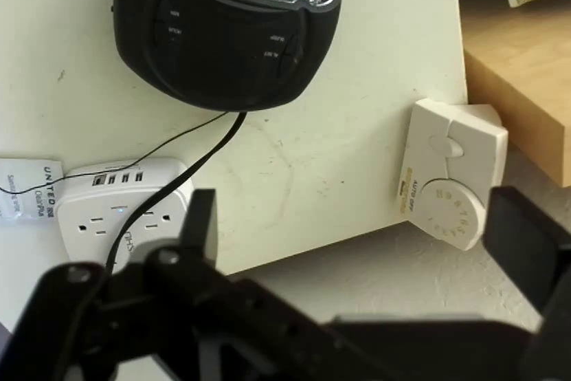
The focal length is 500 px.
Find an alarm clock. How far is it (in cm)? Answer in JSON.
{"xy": [228, 18], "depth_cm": 29.4}
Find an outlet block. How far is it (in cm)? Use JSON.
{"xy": [94, 203], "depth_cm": 36.1}
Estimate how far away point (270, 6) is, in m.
0.294
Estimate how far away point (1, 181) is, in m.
0.389
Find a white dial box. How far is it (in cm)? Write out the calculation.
Location: (453, 177)
Edges: (401, 163), (500, 181)
Size in the image = √((500 − 401)² + (181 − 163)²) = 101 px
Real size ≈ 7.6 cm
Depth = focal length × real size / size in the image = 500 × 7.6 / 101 = 37.6 cm
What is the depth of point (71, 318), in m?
0.094
